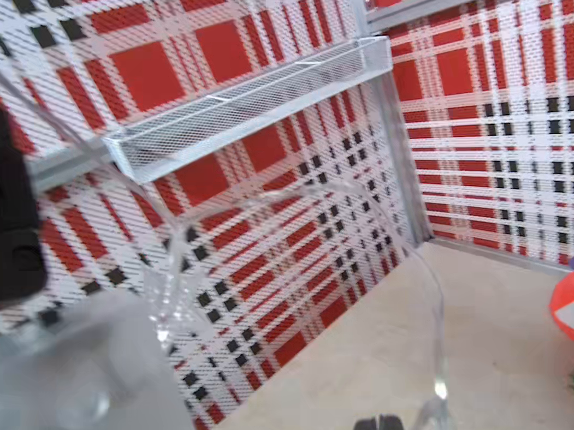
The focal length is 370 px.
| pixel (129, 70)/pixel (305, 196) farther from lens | pixel (305, 196) |
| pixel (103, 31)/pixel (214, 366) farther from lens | pixel (214, 366) |
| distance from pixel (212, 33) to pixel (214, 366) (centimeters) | 51.3 |
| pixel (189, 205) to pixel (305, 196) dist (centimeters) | 21.1 |
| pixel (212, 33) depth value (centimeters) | 61.4 |
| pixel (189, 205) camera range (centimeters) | 63.1 |
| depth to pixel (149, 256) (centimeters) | 61.4 |
